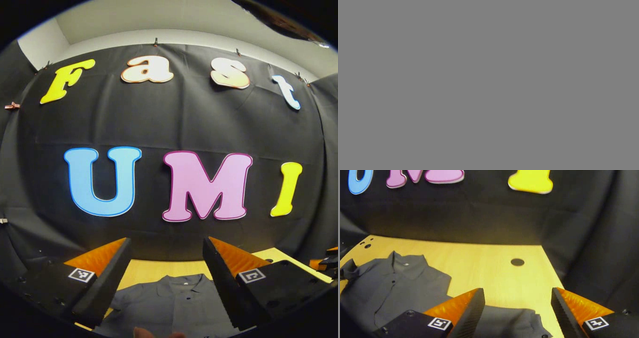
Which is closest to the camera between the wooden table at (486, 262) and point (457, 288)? Point (457, 288)
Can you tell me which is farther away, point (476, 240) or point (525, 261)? Point (476, 240)
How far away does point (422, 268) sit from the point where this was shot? 0.471m
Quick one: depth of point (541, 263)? 0.512m
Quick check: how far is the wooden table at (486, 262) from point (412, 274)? 0.289m
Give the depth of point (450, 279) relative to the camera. 0.445m
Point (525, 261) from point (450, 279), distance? 0.294m
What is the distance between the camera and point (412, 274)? 0.436m
